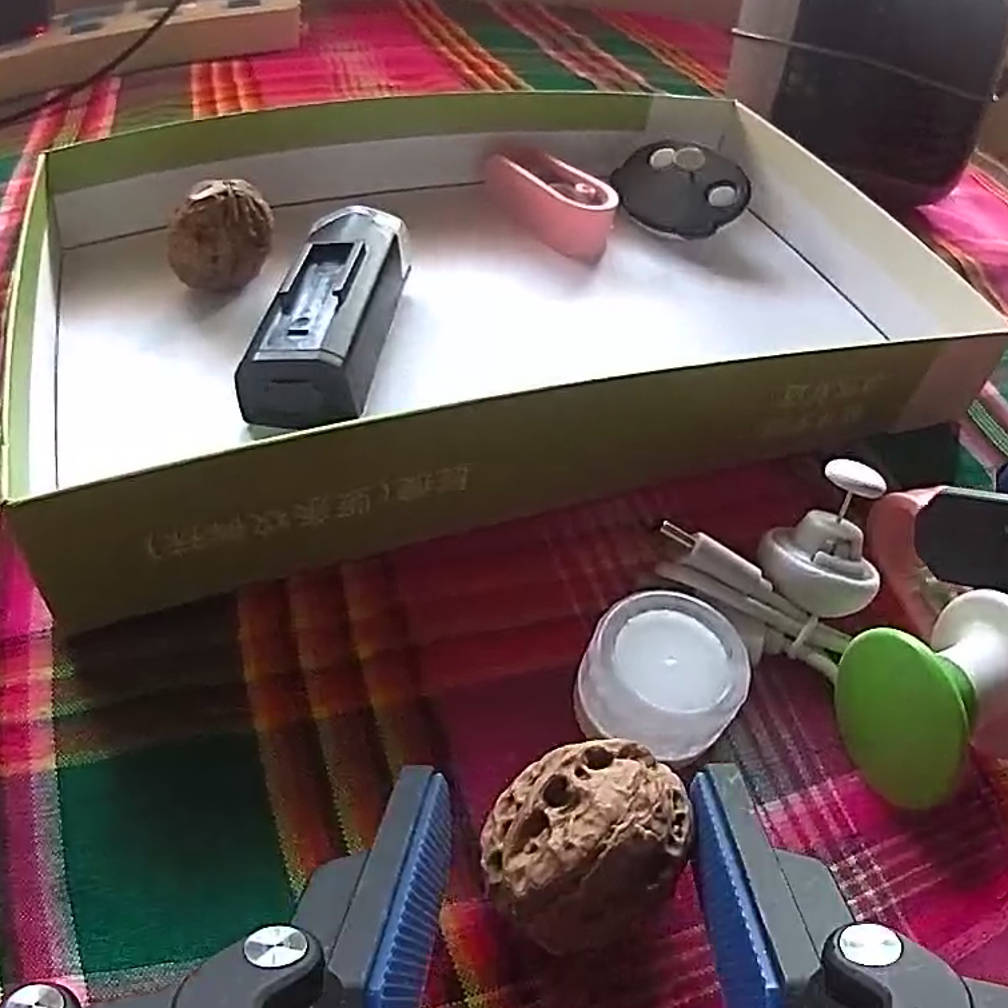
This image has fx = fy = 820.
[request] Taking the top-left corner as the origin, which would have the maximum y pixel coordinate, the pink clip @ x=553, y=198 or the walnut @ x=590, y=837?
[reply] The walnut
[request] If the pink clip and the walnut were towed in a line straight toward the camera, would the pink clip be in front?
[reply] No
